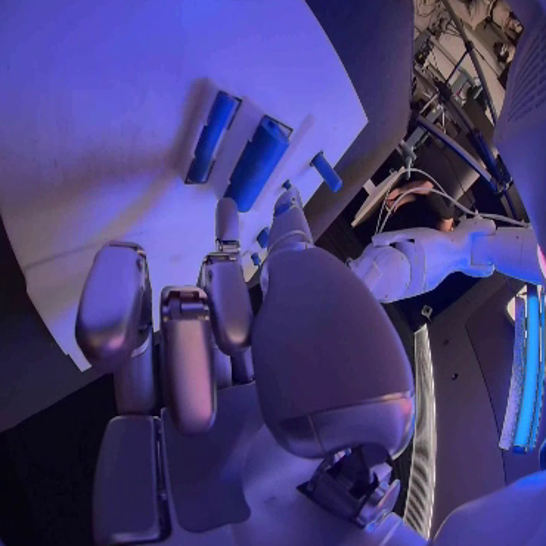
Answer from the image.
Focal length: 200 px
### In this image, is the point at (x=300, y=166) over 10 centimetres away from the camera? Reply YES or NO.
YES

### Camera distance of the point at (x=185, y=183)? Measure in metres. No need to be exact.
about 0.12 metres

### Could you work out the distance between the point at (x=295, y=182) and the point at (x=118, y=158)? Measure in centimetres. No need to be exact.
about 22 centimetres

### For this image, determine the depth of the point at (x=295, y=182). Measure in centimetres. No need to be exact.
about 26 centimetres

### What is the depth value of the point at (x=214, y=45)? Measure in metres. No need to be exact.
about 0.07 metres

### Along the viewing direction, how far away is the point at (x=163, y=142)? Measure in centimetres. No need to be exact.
about 10 centimetres

